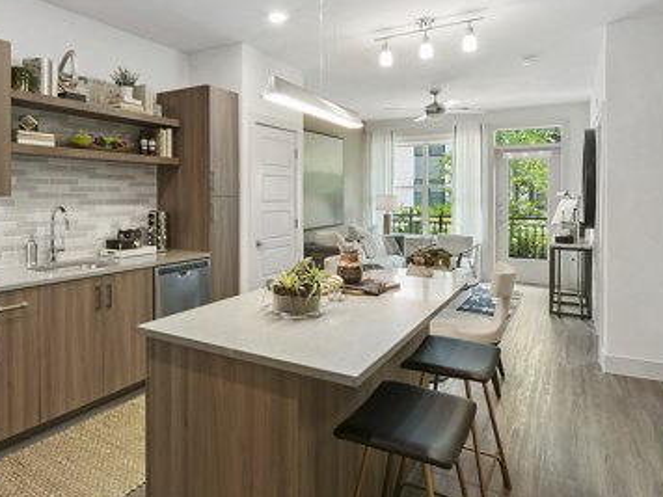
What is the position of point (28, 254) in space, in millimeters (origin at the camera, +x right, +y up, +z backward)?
(-2089, -42, -3094)

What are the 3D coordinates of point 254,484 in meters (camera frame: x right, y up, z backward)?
(-0.26, -0.76, -1.63)

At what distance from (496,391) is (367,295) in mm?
1647

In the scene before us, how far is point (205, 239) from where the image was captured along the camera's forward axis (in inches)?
156

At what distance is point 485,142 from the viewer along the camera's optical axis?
8228 mm

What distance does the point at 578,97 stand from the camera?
7384mm

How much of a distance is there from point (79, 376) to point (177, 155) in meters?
1.98

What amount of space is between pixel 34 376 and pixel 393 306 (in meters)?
2.04

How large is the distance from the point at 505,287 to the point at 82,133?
3070 millimetres

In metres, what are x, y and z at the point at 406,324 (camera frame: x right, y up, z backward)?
(0.28, -0.29, -1.97)

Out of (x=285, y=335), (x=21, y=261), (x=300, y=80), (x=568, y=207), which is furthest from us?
(x=568, y=207)

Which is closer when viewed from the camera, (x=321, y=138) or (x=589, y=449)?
(x=589, y=449)

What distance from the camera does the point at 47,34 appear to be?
3.13 metres

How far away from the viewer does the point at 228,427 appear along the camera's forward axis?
1.65m

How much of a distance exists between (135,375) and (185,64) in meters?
2.91

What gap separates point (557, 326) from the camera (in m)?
5.70

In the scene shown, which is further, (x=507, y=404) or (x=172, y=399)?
(x=507, y=404)

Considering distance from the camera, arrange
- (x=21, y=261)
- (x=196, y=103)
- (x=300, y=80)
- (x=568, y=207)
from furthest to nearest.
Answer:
1. (x=568, y=207)
2. (x=300, y=80)
3. (x=196, y=103)
4. (x=21, y=261)

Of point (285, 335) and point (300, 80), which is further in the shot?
point (300, 80)

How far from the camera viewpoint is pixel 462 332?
318 centimetres

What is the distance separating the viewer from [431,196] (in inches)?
352

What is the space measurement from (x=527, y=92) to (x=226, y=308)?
6.09 meters

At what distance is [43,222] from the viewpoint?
3.21 m
